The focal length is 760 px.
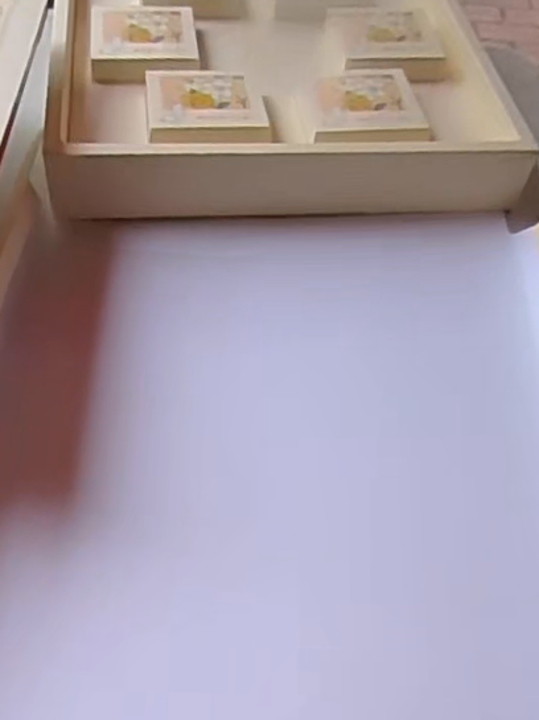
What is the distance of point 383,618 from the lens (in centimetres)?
44.6

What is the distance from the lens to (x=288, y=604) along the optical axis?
1.486 ft

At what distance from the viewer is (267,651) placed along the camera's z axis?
0.444 metres

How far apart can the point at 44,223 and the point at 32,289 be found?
5.9 centimetres

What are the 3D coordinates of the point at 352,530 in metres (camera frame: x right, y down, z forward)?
(0.050, 0.104, 0.467)

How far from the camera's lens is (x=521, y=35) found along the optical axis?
2409mm

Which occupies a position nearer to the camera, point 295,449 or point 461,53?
point 295,449

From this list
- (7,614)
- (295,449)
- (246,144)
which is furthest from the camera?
(246,144)

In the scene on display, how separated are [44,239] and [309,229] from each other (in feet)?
0.683

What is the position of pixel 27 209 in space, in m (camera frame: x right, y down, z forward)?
(-0.158, -0.098, 0.491)

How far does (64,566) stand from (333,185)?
0.341 metres

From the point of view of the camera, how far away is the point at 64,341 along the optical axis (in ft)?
1.613

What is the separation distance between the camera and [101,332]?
503 mm

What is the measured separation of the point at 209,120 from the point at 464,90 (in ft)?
0.756

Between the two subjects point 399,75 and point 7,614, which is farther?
point 399,75

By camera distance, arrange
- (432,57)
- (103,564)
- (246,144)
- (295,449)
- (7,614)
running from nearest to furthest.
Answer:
(7,614)
(103,564)
(295,449)
(246,144)
(432,57)

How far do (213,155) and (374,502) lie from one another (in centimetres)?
26.7

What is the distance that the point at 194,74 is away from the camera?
0.586 meters

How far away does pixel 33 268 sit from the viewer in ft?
1.707

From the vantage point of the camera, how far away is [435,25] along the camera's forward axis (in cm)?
67.1

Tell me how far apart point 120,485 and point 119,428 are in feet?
0.123

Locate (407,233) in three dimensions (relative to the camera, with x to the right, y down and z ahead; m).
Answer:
(0.110, -0.101, 0.613)

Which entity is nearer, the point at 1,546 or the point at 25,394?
the point at 1,546
